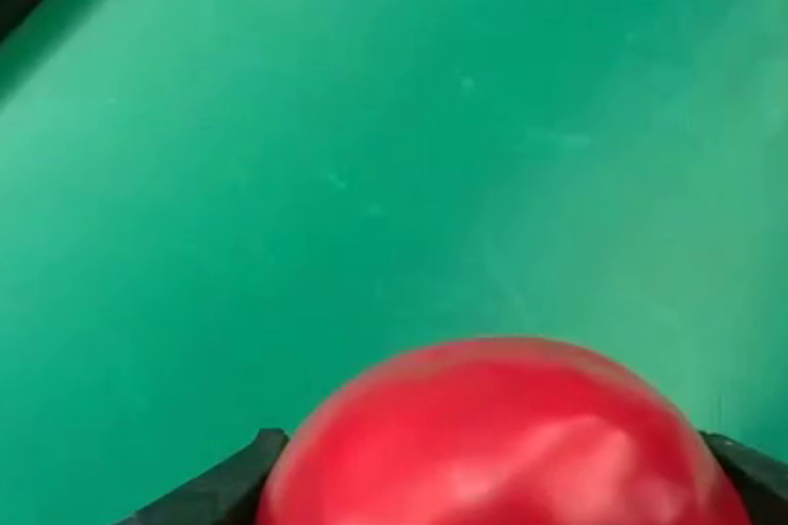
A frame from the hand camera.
Input: How far is the red tomato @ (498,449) from where the picture was taken? Answer in a sentence.
Output: The distance from the camera to the red tomato is 2.7 inches.
Input: up/down in my cam frame to face the red tomato
Answer in a sentence.
Output: In the gripper's camera frame, the direction toward the red tomato is up.
